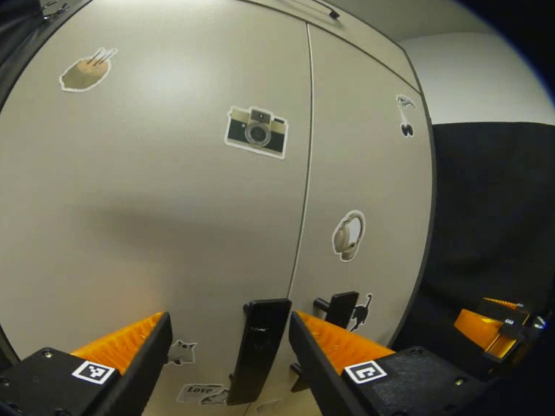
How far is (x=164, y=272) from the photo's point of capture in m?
0.136

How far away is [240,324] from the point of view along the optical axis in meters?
0.170

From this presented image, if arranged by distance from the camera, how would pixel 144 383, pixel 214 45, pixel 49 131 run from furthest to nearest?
pixel 214 45, pixel 49 131, pixel 144 383

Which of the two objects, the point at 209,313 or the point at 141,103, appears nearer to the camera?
the point at 141,103

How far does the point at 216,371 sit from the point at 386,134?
336 millimetres

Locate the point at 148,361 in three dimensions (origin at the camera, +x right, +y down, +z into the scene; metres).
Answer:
(-0.057, 0.084, 0.075)

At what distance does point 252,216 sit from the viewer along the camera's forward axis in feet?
0.545

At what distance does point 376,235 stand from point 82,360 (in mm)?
272

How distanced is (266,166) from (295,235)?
6.5 centimetres

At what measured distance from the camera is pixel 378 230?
0.805 ft

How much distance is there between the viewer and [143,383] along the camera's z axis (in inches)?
2.43

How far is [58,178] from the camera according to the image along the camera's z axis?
0.314ft

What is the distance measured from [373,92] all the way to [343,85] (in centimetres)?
5.6

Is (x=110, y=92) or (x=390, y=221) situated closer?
(x=110, y=92)

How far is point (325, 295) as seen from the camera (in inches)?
8.41

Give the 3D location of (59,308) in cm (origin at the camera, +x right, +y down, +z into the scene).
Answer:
(-14.8, 8.2, 9.5)

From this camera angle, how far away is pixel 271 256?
177 millimetres
